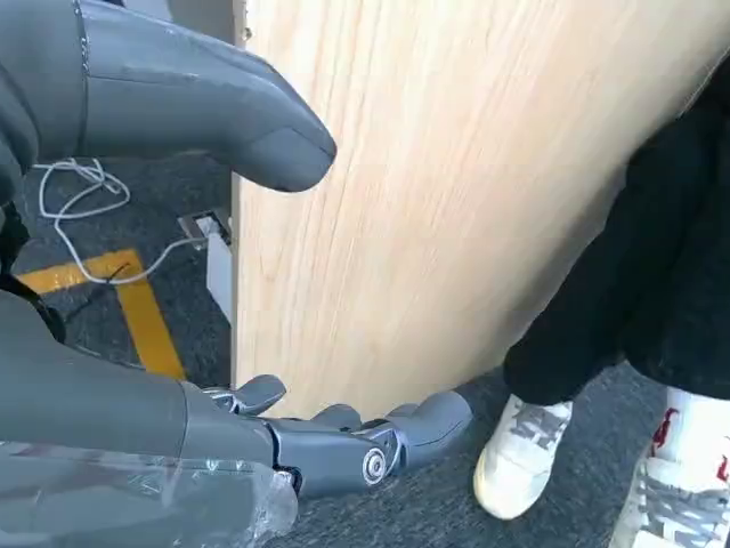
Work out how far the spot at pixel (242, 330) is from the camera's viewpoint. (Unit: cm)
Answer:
44.7 centimeters
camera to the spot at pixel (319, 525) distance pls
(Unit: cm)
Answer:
77.9 centimeters
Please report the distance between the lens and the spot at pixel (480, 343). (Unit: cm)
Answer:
87.0 centimeters
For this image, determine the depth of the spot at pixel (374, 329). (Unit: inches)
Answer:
23.5 inches
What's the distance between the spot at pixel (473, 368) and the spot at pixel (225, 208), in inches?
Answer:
26.8 inches
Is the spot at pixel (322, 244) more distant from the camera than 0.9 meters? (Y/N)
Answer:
N
